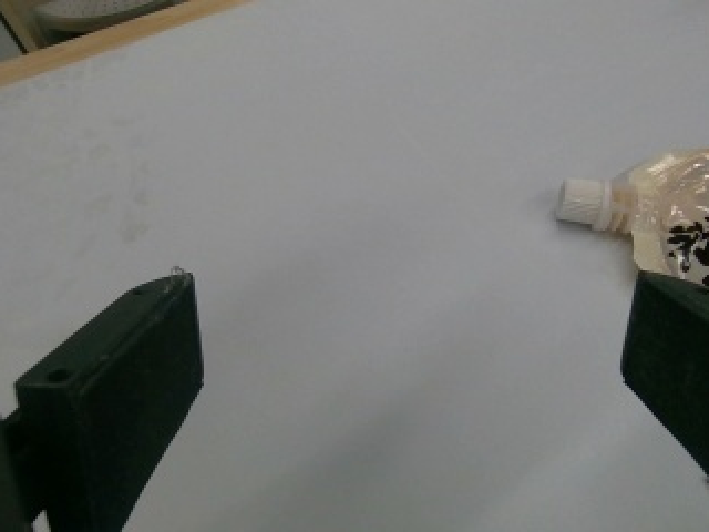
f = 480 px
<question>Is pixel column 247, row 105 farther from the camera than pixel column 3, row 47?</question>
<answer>nope</answer>
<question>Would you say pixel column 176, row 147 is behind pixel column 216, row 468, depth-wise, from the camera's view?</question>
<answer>yep</answer>
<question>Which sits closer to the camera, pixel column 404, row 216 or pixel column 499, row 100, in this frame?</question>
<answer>pixel column 404, row 216</answer>
